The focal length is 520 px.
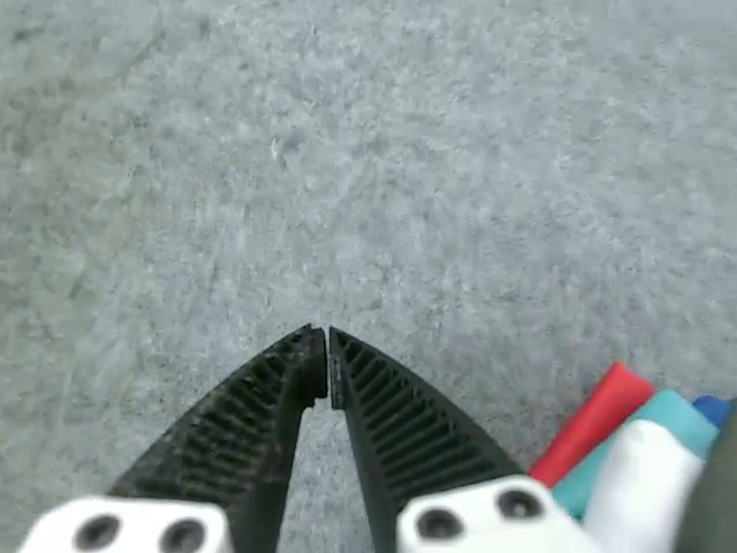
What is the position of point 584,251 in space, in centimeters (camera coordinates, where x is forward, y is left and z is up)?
(23.4, -9.9, 0.8)

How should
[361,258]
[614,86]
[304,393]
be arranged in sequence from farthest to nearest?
[614,86], [361,258], [304,393]

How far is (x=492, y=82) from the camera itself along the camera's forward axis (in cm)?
25.8

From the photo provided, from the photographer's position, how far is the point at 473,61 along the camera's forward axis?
0.854 feet

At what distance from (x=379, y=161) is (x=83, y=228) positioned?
12.3 centimetres

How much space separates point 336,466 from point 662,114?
0.793 feet

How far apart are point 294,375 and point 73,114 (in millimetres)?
173

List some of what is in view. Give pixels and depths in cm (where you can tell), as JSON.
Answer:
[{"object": "blue shirt", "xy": [714, 408], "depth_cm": 17.3}, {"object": "teal shirt", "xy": [677, 417], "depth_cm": 16.5}, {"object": "red shirt", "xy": [593, 421], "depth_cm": 19.5}, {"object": "white shirt", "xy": [633, 490]}]

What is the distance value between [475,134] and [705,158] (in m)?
0.13

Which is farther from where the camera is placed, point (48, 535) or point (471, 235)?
point (471, 235)

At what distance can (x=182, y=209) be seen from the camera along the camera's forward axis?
0.688 feet

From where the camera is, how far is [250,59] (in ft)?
0.78

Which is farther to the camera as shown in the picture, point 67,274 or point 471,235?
point 471,235

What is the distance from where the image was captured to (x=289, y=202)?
0.22m

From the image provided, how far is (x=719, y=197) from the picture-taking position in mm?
261

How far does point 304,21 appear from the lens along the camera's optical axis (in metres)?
0.25

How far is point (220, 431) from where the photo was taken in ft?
0.31

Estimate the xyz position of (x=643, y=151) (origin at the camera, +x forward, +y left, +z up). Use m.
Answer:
(0.262, -0.140, 0.059)
